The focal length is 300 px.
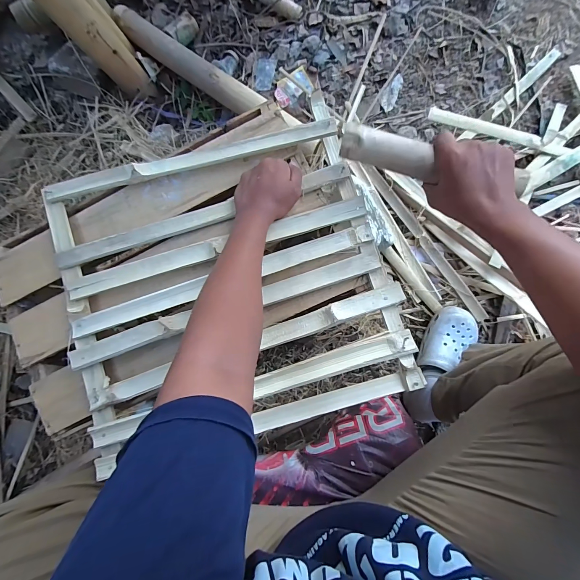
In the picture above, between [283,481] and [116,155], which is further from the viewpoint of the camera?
[116,155]

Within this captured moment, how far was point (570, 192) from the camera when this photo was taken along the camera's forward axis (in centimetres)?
72.6

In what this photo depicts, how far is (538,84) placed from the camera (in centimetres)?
76.3

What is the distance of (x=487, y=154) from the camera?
13.94 inches

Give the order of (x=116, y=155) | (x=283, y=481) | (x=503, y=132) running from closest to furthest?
(x=283, y=481) < (x=503, y=132) < (x=116, y=155)

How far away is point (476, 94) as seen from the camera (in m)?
0.791

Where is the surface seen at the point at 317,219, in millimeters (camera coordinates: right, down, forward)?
(44, -110, 466)

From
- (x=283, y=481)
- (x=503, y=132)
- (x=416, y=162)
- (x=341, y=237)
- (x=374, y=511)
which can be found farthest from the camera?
(x=503, y=132)

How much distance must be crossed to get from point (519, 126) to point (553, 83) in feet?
0.443

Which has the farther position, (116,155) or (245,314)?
(116,155)

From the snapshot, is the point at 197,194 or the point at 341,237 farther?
the point at 197,194

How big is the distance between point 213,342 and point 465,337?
620 mm

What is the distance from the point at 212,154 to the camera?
48.6cm

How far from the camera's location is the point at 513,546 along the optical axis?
11.94 inches

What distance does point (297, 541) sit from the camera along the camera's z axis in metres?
0.345

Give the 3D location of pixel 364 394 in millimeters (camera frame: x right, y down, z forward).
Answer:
(109, 153, 437)

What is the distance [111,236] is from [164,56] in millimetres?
705

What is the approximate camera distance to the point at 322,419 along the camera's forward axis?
77.9 cm

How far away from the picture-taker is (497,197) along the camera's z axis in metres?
0.351

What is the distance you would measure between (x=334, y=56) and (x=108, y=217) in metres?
0.802

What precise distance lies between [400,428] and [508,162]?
437 millimetres

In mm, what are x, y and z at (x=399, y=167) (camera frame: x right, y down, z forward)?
(150, -168, 409)

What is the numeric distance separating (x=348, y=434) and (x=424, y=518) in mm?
178
